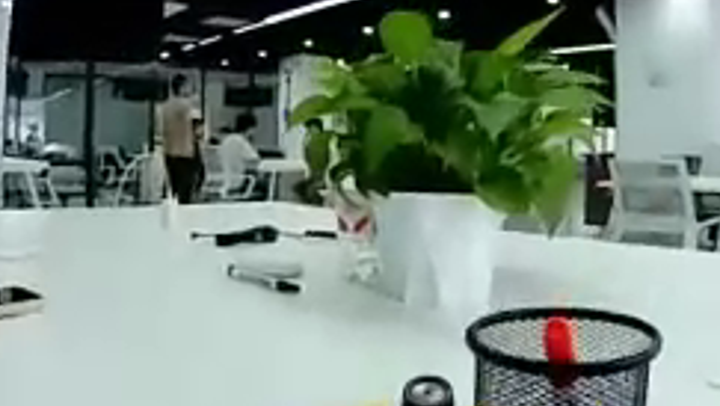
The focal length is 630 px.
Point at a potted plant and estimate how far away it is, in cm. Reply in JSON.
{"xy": [448, 134], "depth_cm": 65.2}
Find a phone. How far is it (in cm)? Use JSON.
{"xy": [7, 300], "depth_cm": 54.3}
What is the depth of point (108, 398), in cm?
37.5
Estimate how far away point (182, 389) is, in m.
0.41
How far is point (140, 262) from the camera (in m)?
0.86
